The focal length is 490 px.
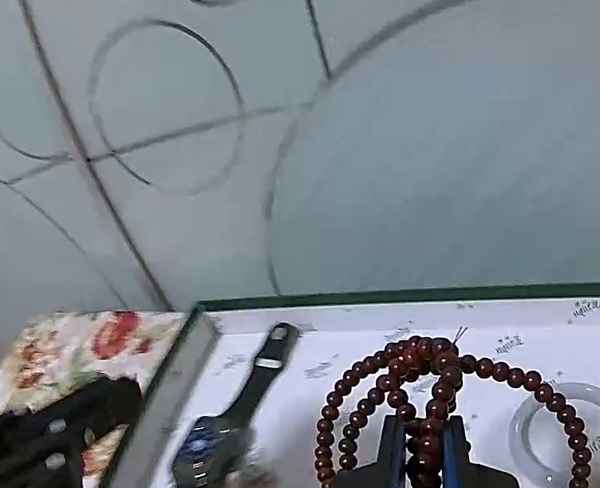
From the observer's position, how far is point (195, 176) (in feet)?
1.300

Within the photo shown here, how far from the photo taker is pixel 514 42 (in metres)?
0.245

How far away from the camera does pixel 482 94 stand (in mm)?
271

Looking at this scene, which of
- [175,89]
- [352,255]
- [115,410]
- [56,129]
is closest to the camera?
[115,410]

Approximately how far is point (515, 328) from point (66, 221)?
46.0 centimetres

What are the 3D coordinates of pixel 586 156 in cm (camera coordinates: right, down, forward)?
(17.3, -6.0, 26.4)

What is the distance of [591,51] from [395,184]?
158mm

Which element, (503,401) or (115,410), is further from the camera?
(503,401)

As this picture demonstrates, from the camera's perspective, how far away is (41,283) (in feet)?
2.000

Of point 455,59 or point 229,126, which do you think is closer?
point 455,59

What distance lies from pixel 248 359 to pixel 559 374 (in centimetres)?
22.1

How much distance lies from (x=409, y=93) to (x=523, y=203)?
0.105 m

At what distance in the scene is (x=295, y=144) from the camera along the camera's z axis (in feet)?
1.129

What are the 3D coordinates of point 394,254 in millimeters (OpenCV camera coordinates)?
(72, 8, 369)

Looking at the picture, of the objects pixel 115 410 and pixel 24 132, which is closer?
pixel 115 410

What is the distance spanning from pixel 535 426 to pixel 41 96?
1.574ft

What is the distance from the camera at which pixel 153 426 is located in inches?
12.49

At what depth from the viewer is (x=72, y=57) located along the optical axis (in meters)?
0.367

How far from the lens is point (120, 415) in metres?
0.184

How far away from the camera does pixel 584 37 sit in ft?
0.738

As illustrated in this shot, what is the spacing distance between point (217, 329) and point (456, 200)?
21.2 centimetres

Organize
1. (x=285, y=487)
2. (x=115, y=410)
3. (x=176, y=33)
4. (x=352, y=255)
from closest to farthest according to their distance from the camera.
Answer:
(x=115, y=410)
(x=285, y=487)
(x=176, y=33)
(x=352, y=255)

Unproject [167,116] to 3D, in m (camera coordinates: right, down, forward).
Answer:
(-0.107, -0.100, 0.369)
